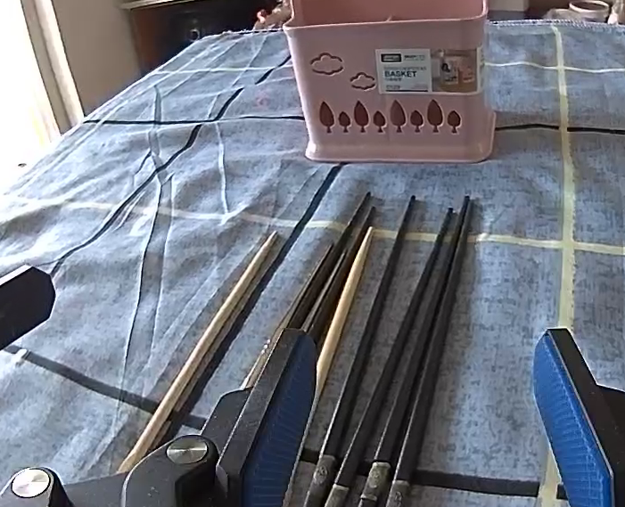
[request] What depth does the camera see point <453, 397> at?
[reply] about 23.1 centimetres
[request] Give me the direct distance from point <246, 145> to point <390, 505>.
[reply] about 35.1 centimetres
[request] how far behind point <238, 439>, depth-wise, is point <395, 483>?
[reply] about 11.4 centimetres
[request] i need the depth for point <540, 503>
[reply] about 18.0 centimetres
